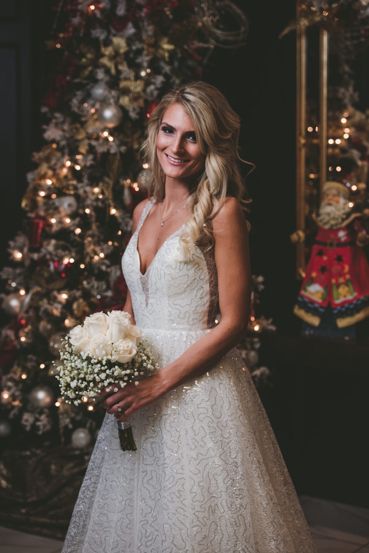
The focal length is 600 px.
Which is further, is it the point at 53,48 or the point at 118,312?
the point at 53,48

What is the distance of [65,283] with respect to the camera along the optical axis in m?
3.32

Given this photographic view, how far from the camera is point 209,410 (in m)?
1.97

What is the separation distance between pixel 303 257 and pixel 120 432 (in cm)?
203

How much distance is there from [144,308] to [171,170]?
50 cm

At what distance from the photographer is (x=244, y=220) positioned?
2.05m

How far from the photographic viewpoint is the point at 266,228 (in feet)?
11.7

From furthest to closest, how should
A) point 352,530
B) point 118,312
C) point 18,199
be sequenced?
point 18,199 > point 352,530 > point 118,312

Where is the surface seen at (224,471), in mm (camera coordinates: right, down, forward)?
(126, 618, 1906)

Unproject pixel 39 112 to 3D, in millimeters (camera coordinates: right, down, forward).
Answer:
(-909, -1030, 3758)

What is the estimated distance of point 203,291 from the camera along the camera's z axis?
209 cm

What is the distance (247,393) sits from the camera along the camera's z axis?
2.11 m

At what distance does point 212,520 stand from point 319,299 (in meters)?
1.74

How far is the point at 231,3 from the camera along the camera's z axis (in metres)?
3.27

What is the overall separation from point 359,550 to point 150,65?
2743 mm

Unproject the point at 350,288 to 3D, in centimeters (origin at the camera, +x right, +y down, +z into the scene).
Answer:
(90, 6, 327)

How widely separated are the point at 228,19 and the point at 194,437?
2.44m

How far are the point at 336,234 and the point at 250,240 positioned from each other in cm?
51

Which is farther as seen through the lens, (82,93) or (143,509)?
(82,93)

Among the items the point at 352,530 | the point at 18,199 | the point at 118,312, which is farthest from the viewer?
the point at 18,199

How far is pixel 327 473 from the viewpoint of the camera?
3.59 meters

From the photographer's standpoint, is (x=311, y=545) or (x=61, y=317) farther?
(x=61, y=317)

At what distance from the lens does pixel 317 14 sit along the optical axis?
11.1ft
